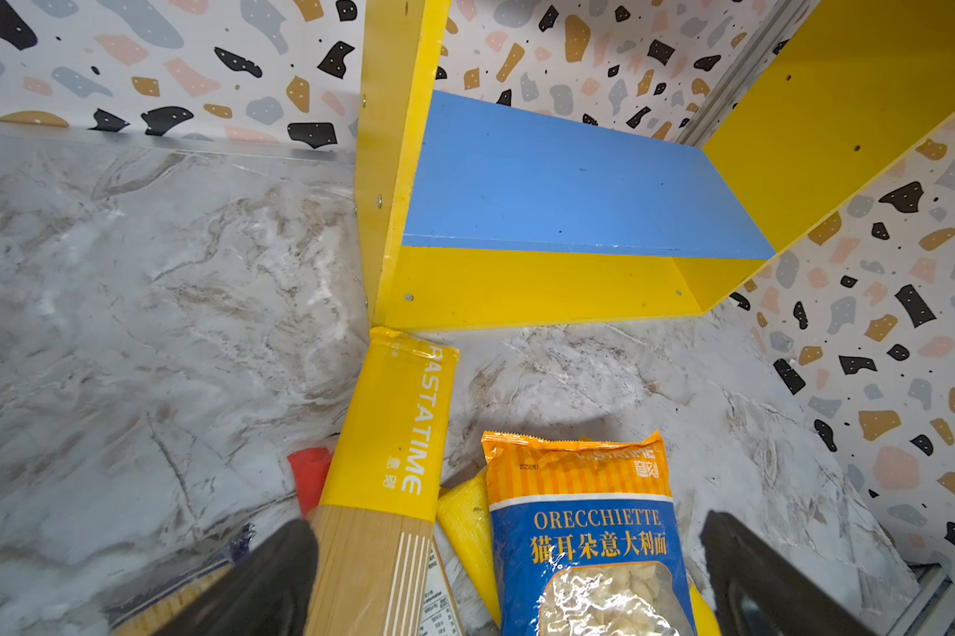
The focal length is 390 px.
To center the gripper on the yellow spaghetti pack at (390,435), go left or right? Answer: left
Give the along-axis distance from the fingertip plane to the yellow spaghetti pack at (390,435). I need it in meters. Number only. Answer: 0.184
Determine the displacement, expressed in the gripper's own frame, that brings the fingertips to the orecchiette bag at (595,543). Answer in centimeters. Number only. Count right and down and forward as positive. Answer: [6.7, 19.3, 13.7]
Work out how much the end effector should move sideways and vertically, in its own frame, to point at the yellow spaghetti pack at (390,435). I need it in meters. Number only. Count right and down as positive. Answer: [-0.095, 0.132]
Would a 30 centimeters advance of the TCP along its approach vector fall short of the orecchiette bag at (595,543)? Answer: No.
